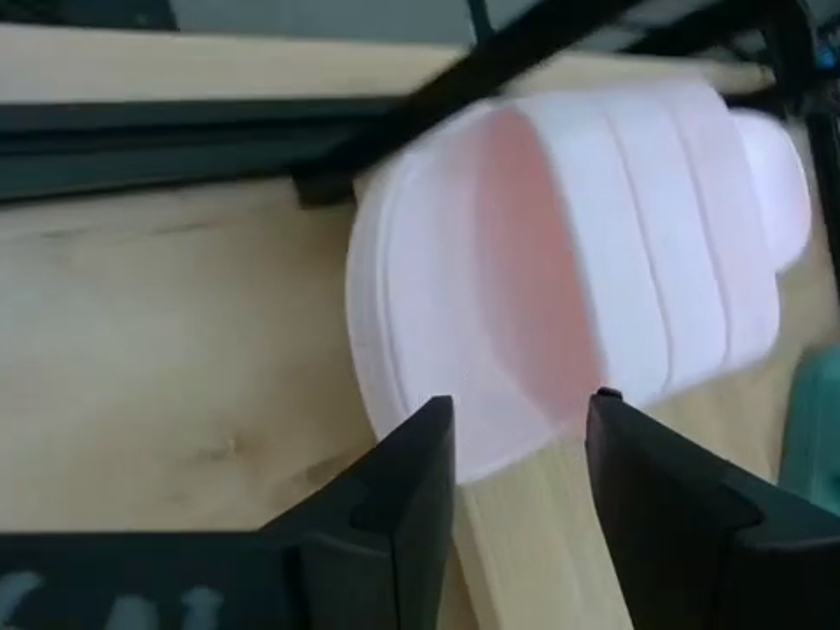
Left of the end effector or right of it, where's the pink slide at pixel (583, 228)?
From what I can see, right.
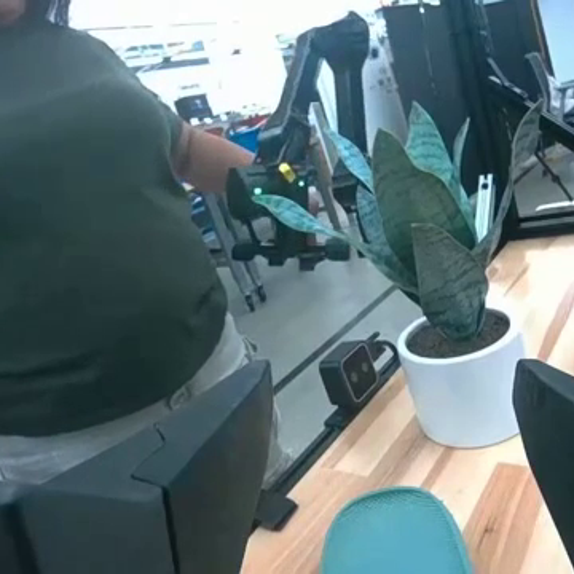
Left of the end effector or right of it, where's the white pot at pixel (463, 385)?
From what I can see, right.
